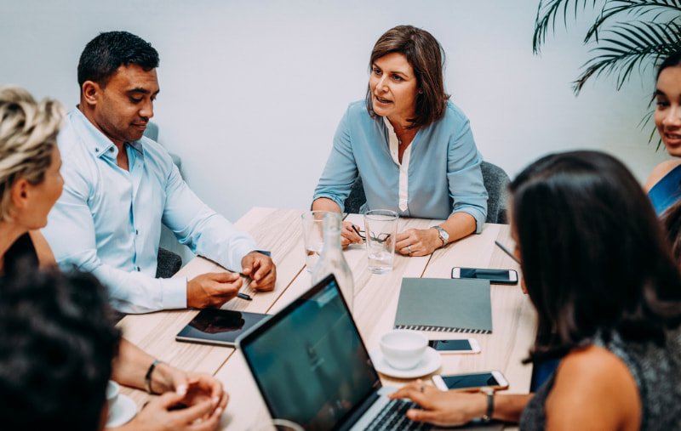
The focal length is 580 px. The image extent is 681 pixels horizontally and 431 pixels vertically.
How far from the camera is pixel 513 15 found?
2.78m

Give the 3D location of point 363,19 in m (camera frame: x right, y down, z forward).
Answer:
(0.12, -1.01, 2.97)

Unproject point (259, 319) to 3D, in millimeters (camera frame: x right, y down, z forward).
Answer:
(-200, 256, 1423)

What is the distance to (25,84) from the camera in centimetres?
346

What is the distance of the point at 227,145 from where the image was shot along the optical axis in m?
3.39

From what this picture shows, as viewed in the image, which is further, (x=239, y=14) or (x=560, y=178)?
(x=239, y=14)

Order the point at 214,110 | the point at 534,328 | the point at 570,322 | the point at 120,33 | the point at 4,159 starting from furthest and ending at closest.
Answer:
the point at 214,110
the point at 120,33
the point at 534,328
the point at 4,159
the point at 570,322

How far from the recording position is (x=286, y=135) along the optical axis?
3295 mm

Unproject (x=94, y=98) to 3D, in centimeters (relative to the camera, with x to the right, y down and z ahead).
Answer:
(-78, -37, 183)

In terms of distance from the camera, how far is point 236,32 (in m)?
3.15

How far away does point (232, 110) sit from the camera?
10.9ft

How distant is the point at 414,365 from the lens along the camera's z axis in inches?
47.6

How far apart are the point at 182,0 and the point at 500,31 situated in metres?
1.69

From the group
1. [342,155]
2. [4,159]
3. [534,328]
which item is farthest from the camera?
[342,155]

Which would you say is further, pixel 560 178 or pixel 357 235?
pixel 357 235

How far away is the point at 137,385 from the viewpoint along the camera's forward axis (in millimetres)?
1170

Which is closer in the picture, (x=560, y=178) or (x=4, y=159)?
(x=560, y=178)

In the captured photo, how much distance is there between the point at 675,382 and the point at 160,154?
1721 millimetres

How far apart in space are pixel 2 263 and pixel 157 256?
3.21 feet

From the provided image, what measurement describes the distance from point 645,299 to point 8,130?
116cm

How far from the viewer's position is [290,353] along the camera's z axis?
0.98 metres

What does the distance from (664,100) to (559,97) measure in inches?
49.5

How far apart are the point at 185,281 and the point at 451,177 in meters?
1.12
